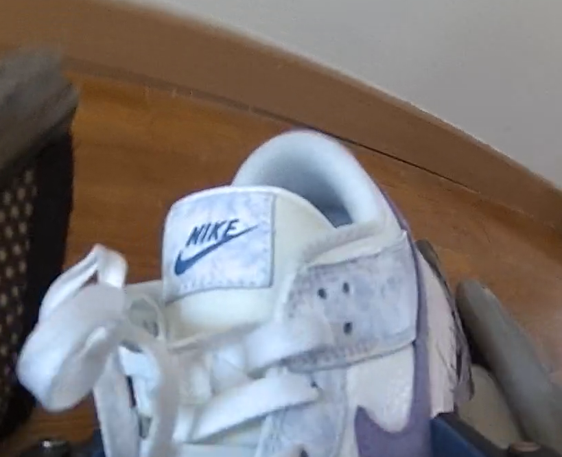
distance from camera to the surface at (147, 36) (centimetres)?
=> That's 36 cm.
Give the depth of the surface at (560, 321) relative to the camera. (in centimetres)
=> Approximately 56 cm.
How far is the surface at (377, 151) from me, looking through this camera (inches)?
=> It's about 21 in away.
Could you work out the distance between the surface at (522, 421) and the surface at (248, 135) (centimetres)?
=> Close to 31 cm.
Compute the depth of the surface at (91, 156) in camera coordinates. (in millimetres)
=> Estimated at 331 mm.
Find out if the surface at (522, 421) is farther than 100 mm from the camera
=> yes
